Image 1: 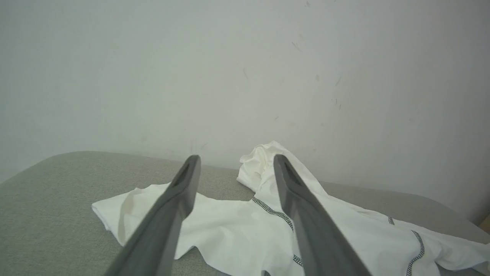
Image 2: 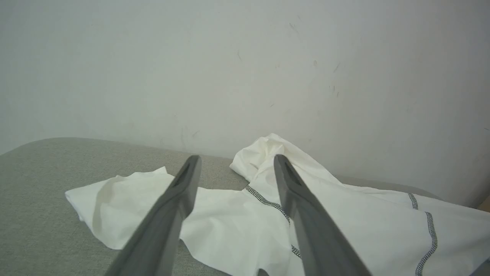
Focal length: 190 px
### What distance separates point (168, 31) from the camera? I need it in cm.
43.6cm

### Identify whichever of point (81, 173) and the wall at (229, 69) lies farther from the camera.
the wall at (229, 69)

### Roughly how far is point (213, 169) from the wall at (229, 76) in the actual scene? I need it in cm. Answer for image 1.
24.8cm

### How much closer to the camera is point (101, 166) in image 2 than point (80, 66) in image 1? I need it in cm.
15.6cm

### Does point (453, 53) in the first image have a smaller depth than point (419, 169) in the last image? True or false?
true

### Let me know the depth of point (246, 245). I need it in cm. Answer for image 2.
22.0cm

